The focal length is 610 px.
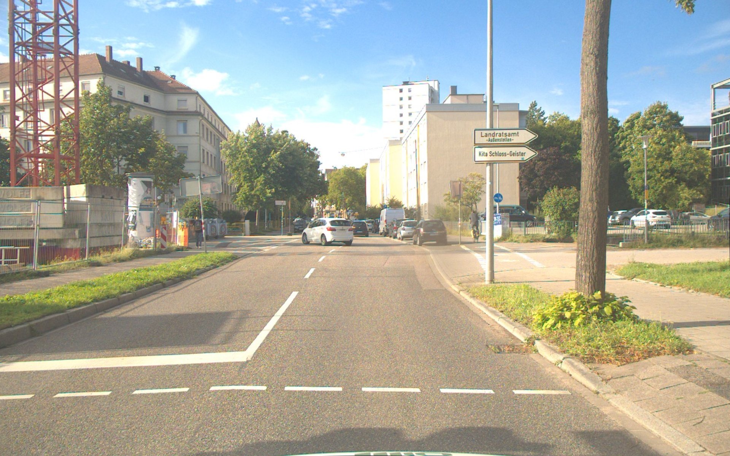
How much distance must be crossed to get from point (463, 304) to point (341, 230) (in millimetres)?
24299

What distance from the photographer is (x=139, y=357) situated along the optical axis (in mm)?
7301

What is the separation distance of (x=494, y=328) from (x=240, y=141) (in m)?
56.1

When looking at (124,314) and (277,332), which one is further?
(124,314)

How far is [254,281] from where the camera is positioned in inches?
621

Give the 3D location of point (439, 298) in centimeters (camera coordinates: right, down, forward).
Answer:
(136, 140, 1218)

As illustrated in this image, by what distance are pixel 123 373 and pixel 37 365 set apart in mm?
1245

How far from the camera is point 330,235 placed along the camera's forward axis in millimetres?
35063

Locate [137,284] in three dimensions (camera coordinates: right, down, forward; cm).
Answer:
(-529, 130, 1388)

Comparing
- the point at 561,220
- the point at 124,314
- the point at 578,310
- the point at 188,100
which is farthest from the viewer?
the point at 188,100

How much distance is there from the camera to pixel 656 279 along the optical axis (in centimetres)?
1321

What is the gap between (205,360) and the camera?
692 centimetres

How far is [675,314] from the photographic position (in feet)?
28.3

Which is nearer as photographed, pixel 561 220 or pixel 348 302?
pixel 348 302

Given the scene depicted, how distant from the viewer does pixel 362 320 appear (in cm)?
964

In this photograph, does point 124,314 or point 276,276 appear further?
point 276,276

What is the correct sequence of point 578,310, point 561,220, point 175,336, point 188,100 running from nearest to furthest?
point 578,310, point 175,336, point 561,220, point 188,100

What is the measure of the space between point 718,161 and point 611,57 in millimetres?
81821

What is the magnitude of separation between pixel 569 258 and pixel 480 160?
8.67 meters

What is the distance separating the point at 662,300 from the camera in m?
10.2

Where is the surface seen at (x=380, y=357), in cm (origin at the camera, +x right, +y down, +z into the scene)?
(11, 145, 697)

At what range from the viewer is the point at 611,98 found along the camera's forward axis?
7.71m

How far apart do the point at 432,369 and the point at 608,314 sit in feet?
8.42
